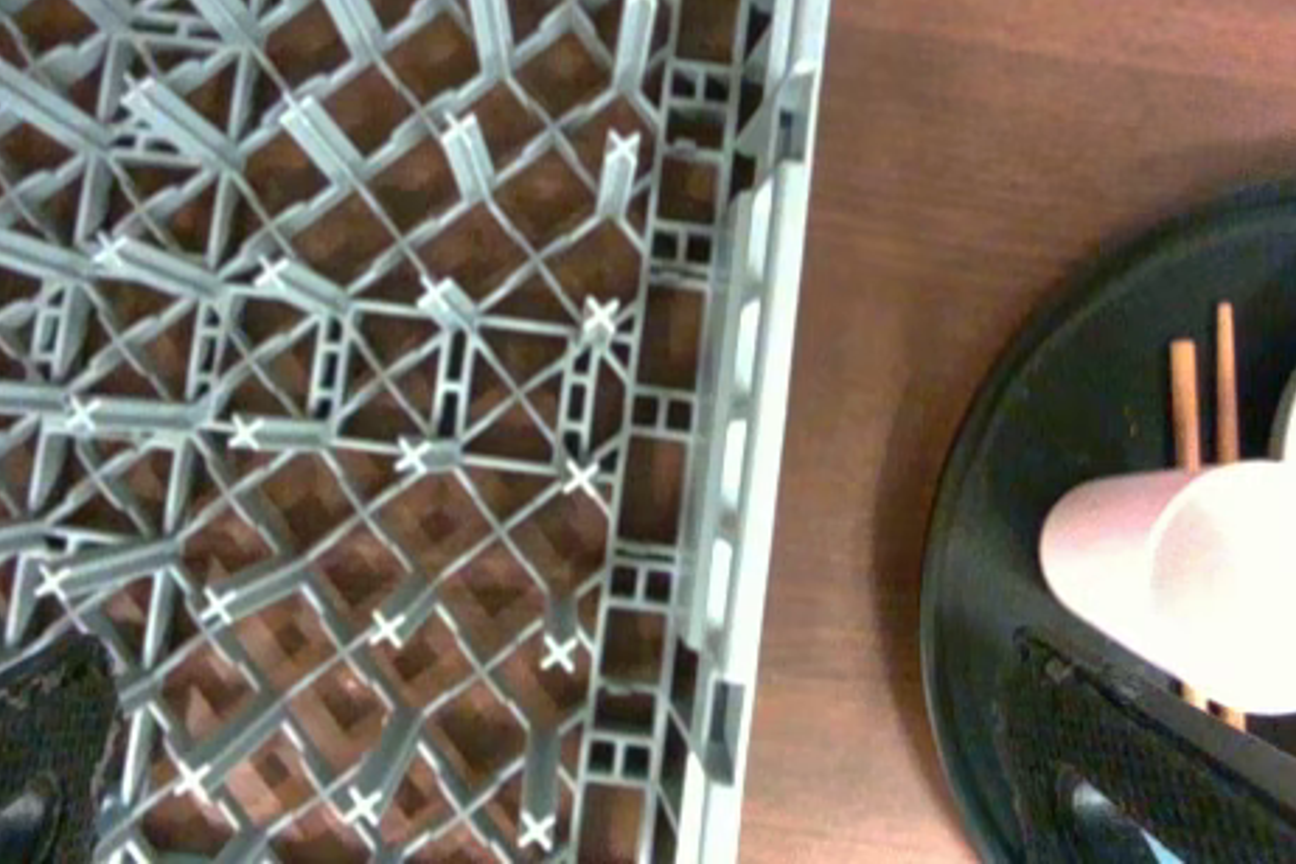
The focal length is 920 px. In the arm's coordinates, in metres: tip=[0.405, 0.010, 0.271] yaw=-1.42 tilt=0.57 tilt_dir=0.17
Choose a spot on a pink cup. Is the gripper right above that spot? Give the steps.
Pink cup: at (1213, 565)
Where the gripper would land: (568, 521)
Offset right in the image ≈ 0.202 m
Offset up in the image ≈ -0.006 m
Image right, in the arm's axes = (cos(yaw), sin(yaw)) = (cos(-1.42), sin(-1.42)) = (0.150, -0.989)
Image up, in the arm's axes = (-sin(yaw), cos(yaw)) = (0.989, 0.150)
Move = offset right · image right + offset up · image up = 0.202 · (0.150, -0.989) + (-0.006) · (0.989, 0.150) = (0.024, -0.201) m
New position = tip + move = (0.405, 0.010) + (0.024, -0.201) = (0.429, -0.191) m
Length of the move = √(0.024² + (-0.201)²) = 0.202 m
Lined up (within 0.02 m)? 0.202 ≥ 0.02, so no
